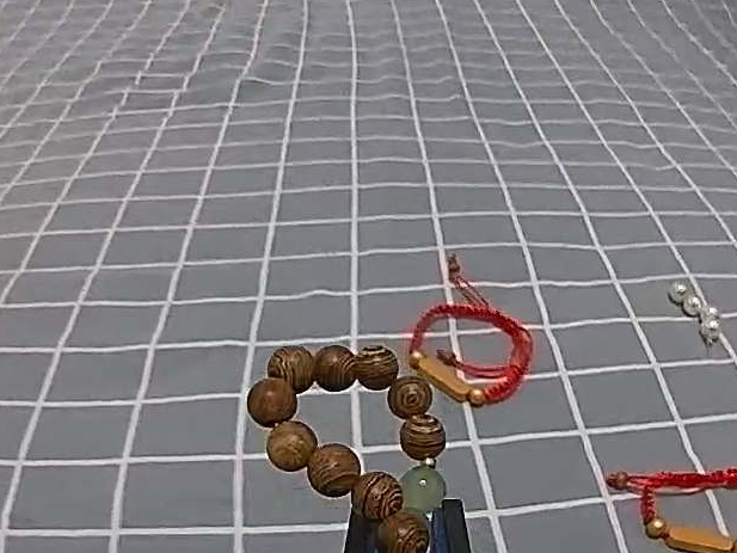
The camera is 24.2cm above the bed.
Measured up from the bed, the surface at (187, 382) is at 0.0cm.
